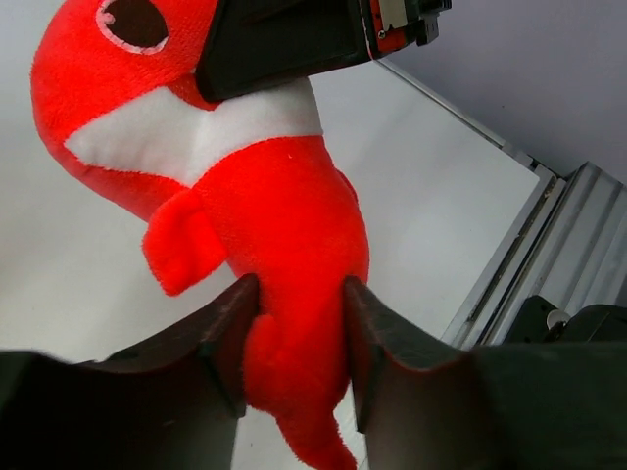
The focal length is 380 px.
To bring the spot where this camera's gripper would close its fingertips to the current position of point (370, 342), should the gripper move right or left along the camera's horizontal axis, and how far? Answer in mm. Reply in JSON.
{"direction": "right", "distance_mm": 18}

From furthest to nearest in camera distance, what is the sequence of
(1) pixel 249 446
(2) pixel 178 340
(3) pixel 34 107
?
(1) pixel 249 446, (3) pixel 34 107, (2) pixel 178 340

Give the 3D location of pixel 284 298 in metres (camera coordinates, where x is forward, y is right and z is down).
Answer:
(0.132, -0.011, 0.020)

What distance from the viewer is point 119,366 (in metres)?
0.065

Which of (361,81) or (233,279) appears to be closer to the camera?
(233,279)

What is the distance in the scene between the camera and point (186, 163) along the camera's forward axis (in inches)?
5.93

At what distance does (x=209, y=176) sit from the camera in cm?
14.6

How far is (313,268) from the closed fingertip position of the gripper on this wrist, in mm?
15

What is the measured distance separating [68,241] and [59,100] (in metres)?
0.241

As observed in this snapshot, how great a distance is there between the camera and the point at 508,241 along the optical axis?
410 millimetres

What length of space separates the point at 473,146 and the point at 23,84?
495 millimetres

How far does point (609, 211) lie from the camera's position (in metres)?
0.439

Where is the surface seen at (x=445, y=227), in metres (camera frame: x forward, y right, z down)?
(0.401, 0.135, -0.013)

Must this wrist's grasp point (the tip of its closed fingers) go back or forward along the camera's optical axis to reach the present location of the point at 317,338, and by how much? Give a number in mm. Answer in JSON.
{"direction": "back", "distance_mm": 23}

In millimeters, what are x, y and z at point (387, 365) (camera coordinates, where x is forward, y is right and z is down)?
(66, 12, 22)

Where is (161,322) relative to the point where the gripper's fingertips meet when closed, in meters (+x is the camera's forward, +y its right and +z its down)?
(0.172, -0.125, 0.053)

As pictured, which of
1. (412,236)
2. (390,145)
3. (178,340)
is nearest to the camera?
(178,340)

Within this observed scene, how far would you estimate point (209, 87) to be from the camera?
15.0 centimetres

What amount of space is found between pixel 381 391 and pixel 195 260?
9.9 cm

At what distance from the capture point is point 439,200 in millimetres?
413

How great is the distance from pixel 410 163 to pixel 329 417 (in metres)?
0.352

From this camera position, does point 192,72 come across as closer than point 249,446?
Yes

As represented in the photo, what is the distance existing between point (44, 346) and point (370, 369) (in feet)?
1.067

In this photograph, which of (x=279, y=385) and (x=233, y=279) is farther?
(x=233, y=279)

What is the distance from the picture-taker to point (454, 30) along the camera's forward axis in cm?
45.1

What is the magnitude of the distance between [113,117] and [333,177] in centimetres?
8.6

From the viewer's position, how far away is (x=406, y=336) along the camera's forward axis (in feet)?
0.281
